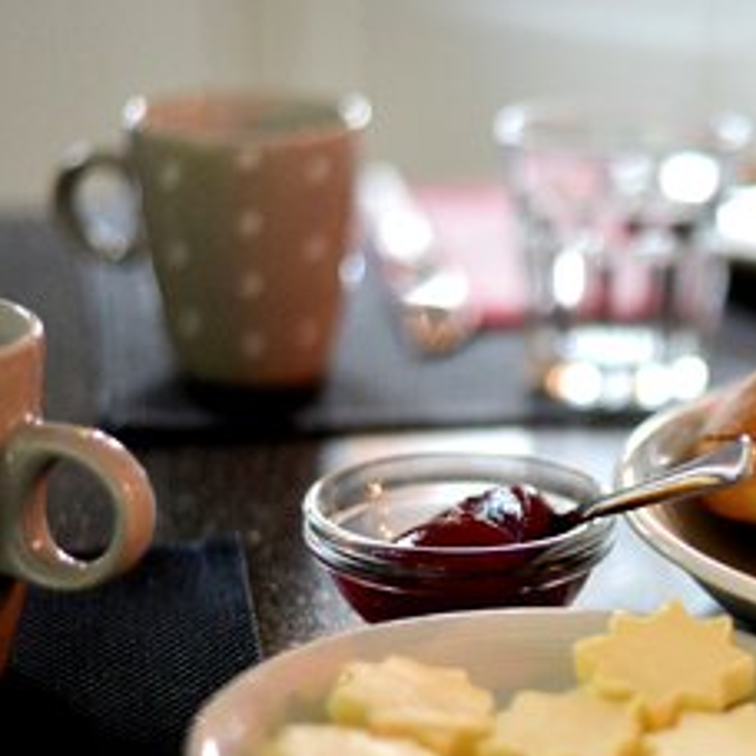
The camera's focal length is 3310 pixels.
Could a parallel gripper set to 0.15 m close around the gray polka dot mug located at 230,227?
yes
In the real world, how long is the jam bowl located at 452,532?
0.085 m
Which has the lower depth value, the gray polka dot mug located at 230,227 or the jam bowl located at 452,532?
the jam bowl
